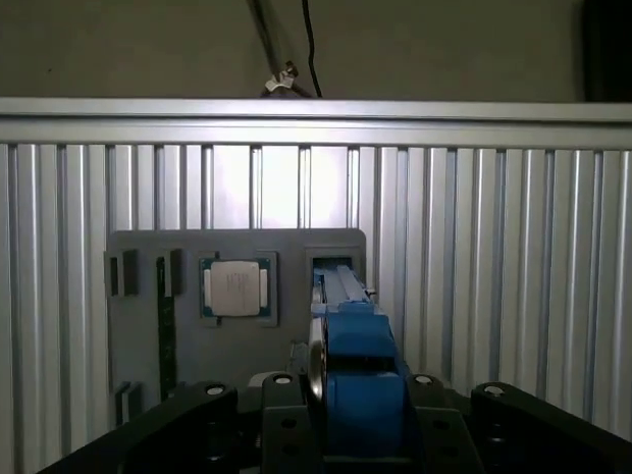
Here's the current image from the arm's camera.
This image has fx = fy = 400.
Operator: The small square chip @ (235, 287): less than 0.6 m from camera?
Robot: Yes.
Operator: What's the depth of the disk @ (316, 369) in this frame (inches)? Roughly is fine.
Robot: 5 in.
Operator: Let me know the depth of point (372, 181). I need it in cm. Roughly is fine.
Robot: 33 cm.
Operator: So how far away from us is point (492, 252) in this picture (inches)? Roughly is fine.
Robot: 13 in.
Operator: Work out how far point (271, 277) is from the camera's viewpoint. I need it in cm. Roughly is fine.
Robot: 31 cm.
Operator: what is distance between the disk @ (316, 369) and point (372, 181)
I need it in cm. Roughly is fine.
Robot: 22 cm.
